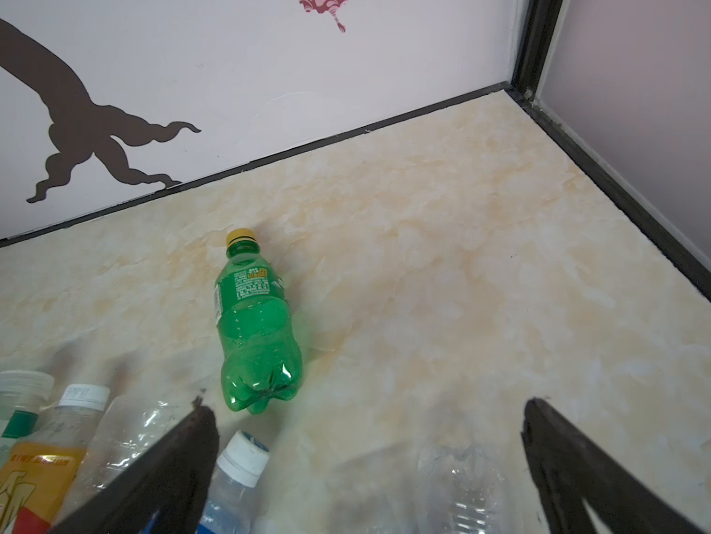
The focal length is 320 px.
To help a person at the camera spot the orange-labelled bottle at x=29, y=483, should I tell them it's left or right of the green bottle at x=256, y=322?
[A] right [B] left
B
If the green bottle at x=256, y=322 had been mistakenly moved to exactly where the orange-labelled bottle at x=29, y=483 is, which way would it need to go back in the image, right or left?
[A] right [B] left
A
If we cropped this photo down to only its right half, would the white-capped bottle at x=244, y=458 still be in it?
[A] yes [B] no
B
